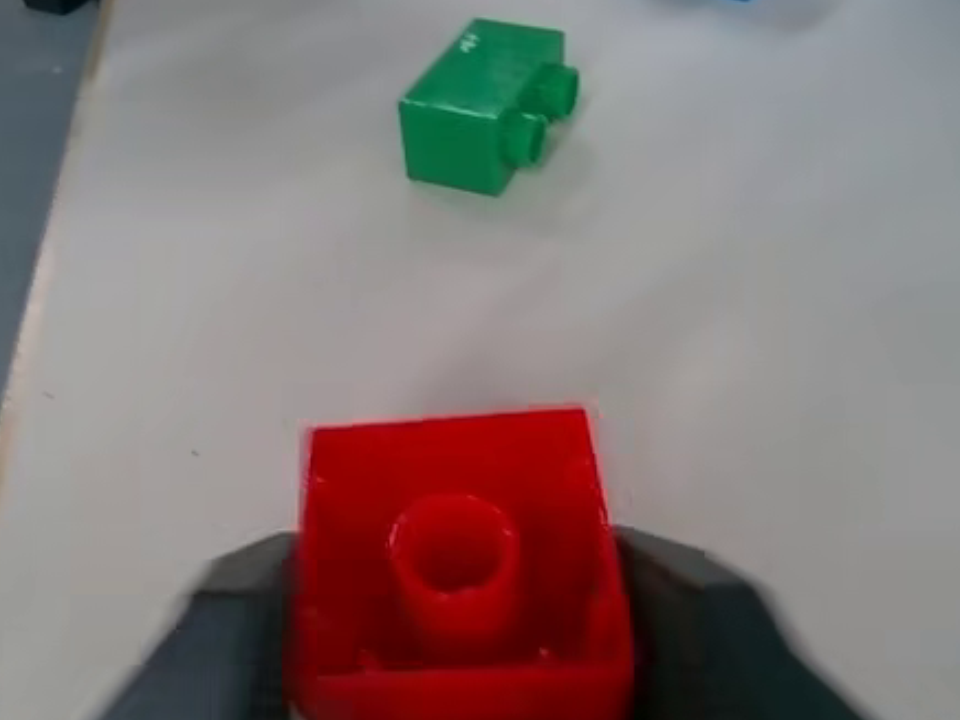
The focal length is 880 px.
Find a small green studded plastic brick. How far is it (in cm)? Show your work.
Location: (474, 120)
Edges: (423, 180), (561, 31)
Apparent size = √((561 − 423)² + (180 − 31)²) = 203 px
Physical size ≈ 3.7 cm
Depth = focal length × physical size ÷ apparent size = 880 × 3.7 ÷ 203 = 16.0 cm
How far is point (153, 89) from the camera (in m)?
0.191
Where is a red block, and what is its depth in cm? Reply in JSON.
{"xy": [459, 608], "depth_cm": 8.4}
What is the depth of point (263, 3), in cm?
20.9
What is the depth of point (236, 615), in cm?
7.3
